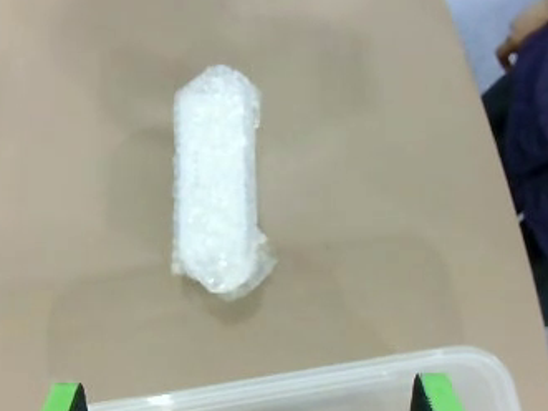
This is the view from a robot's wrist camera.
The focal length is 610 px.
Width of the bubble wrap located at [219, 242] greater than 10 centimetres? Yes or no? no
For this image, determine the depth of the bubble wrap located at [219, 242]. around 0.414 metres
